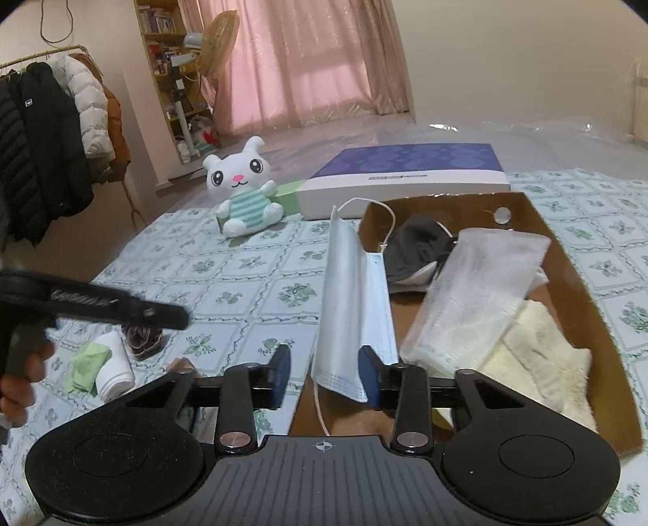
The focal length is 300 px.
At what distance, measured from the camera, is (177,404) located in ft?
0.239

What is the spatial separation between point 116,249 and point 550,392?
1799mm

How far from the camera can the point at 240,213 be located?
517mm

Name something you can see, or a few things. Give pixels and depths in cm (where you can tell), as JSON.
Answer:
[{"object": "mask", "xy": [357, 308]}, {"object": "rolled cloth", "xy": [116, 368], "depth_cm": 28.5}]

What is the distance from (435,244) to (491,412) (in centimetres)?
26.7

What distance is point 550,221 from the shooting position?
355 mm

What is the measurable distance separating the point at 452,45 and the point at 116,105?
140.7 centimetres

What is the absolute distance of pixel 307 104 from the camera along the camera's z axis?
1795 millimetres

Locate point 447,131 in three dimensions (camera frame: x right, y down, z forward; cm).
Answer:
(43.5, -52.0, 91.5)

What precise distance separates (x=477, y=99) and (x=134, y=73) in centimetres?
182.4

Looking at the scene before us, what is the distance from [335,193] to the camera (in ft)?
1.593

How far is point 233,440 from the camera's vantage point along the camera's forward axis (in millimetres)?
60

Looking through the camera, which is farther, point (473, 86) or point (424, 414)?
point (473, 86)

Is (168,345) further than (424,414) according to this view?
Yes

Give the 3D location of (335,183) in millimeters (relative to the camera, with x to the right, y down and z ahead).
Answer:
(19, -161, 493)

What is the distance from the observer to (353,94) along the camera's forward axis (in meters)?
1.717

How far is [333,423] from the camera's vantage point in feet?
0.709

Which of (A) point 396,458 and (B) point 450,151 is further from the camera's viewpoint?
(B) point 450,151
